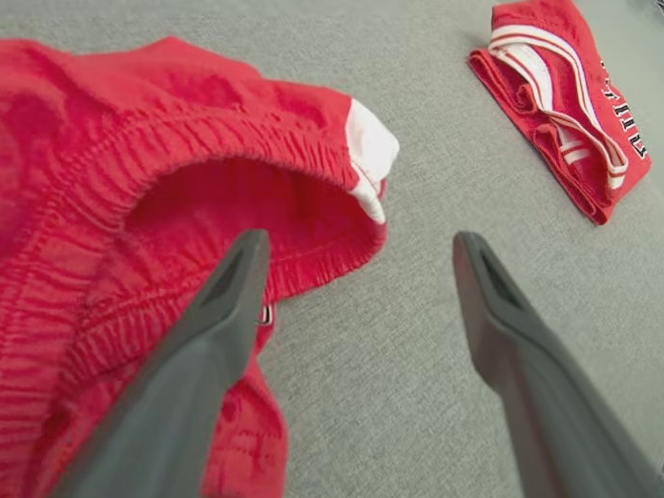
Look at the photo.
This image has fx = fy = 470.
In camera coordinates, the spot at pixel (513, 217) has a depth of 29 cm.
In camera coordinates, the spot at pixel (361, 320) has a depth of 20 cm.
In camera coordinates, the spot at pixel (455, 104) has a depth of 32 cm.
